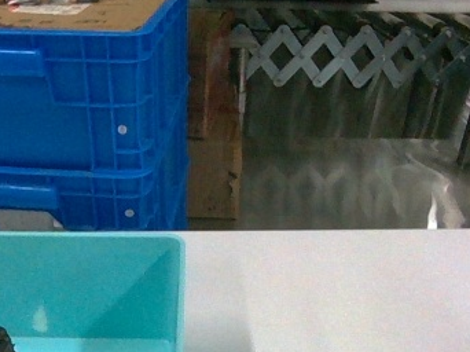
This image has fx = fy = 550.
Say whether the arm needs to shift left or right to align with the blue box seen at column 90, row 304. left
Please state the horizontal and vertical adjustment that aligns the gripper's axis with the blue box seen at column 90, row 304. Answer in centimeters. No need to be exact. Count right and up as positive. (-10, -21)
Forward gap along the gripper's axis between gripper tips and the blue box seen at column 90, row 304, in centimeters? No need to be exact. 27
